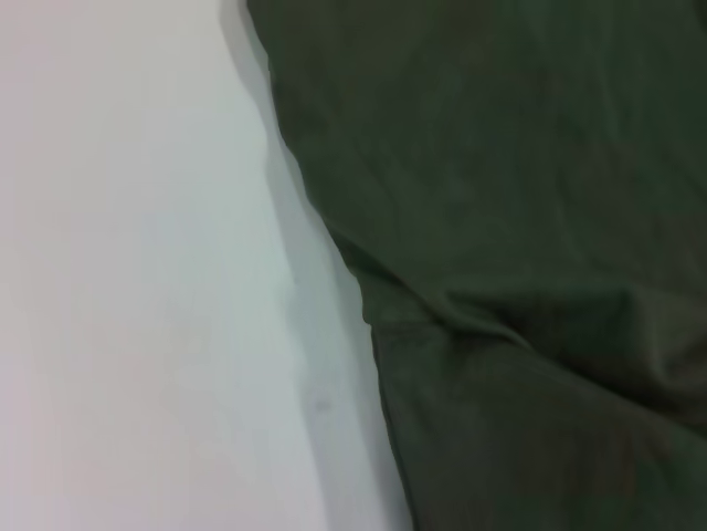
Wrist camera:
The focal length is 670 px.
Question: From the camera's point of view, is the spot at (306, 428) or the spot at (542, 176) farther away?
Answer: the spot at (542, 176)

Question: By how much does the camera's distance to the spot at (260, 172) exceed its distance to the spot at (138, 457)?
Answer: around 5 centimetres

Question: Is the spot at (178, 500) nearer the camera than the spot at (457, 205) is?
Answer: yes

